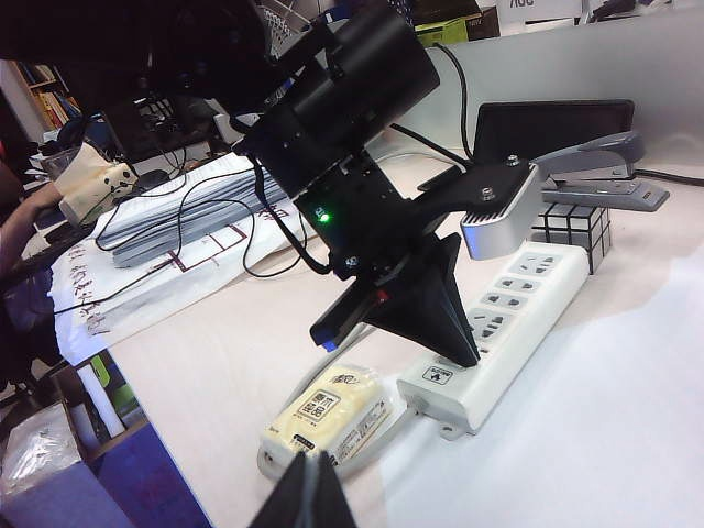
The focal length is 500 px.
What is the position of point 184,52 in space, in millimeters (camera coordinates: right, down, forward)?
(-90, -109, 261)

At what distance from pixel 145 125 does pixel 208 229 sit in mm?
944

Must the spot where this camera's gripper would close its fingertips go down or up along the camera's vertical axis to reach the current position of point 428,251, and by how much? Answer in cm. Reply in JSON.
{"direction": "up", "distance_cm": 4.4}

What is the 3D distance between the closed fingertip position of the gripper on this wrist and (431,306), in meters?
0.214

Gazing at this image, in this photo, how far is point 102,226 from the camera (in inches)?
29.30

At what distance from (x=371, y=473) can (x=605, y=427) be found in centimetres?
14.9

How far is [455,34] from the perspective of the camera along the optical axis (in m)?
0.971

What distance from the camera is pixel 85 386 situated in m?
1.322

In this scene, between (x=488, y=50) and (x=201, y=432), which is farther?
(x=488, y=50)

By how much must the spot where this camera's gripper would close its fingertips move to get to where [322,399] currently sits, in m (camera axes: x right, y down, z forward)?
(-0.016, 0.061, 0.261)

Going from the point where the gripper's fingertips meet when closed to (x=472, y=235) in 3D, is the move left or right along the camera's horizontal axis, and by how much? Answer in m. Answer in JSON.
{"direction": "right", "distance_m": 0.065}

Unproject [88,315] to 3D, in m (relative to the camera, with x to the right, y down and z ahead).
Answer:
(-0.353, 0.069, 0.658)

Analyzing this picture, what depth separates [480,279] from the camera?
0.487 m

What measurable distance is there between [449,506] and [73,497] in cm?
108.1

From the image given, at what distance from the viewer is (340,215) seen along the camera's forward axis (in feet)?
0.958

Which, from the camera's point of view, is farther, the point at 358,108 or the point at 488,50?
the point at 488,50

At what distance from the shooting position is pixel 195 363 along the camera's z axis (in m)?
0.505

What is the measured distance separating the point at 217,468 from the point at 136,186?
93.2 centimetres

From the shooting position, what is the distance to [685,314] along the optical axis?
1.215 feet

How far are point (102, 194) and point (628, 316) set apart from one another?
43.65 inches

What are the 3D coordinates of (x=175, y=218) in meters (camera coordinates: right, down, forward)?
(-0.261, -0.063, 0.716)

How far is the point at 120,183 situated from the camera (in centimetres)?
115.7

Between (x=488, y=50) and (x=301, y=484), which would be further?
(x=488, y=50)

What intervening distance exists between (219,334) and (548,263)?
1.114 feet

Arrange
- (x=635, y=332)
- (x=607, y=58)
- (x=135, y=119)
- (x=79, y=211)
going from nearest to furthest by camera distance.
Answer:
(x=635, y=332) < (x=607, y=58) < (x=79, y=211) < (x=135, y=119)

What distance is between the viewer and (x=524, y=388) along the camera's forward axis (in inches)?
13.88

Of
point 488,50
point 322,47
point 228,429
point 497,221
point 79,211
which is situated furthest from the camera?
point 79,211
